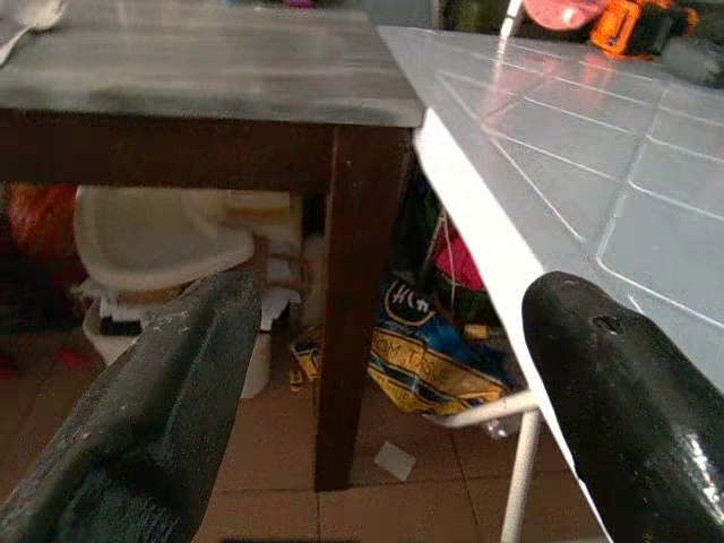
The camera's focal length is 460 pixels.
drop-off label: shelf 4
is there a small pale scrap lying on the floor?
yes, there is
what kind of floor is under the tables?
brownish tiles
Checking: how far is the printed bag located at <436, 351> from my camera right now (m)?
0.795
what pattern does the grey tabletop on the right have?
a grid of white lines
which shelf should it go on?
it should go on shelf 4.
